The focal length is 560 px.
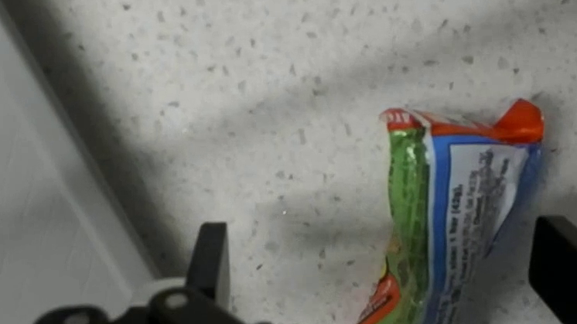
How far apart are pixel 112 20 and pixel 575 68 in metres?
0.14

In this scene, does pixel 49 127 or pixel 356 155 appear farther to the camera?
pixel 356 155

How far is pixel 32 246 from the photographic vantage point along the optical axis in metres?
0.19

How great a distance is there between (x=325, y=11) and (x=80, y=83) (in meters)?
0.08

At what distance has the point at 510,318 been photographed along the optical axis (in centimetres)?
19.8

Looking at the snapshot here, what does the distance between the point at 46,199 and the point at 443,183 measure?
0.12 m

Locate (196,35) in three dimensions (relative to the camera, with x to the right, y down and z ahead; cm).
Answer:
(-2.7, -3.7, 16.6)

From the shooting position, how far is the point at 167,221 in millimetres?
186

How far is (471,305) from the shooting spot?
197 mm

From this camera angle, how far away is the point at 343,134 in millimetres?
176

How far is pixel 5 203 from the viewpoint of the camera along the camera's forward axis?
18.1 centimetres

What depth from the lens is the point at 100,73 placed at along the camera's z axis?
0.17 metres

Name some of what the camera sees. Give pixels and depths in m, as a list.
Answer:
- counter [254,37]: 0.166 m
- green-and-red wrapped bar [455,215]: 0.148 m

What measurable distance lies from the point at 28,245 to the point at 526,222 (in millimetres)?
165

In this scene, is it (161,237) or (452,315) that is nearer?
(452,315)

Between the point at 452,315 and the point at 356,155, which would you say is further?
the point at 356,155

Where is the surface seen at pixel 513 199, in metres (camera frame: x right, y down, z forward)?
(0.062, 0.010, 0.159)

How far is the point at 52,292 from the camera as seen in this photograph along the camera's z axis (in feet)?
0.63
